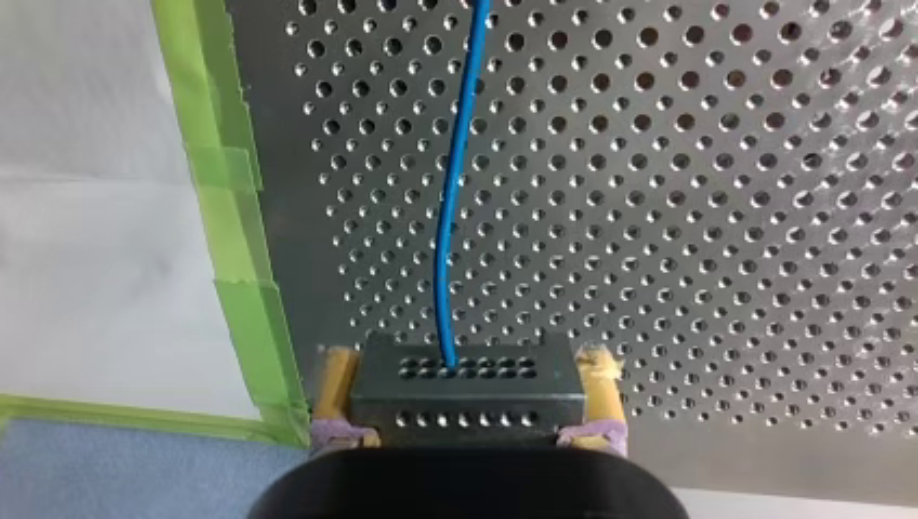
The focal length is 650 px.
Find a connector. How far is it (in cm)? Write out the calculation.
Position in the image: (464, 409)
Edge pixels: (351, 390), (578, 387)
Span in the image = √((578 - 351)² + (390 - 387)²) = 227 px
True span ≈ 3.9 cm
Depth = focal length · true span / span in the image = 650 · 3.9 / 227 = 11.2 cm
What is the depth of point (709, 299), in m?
0.364
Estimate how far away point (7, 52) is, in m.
0.363
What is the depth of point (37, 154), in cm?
39.8
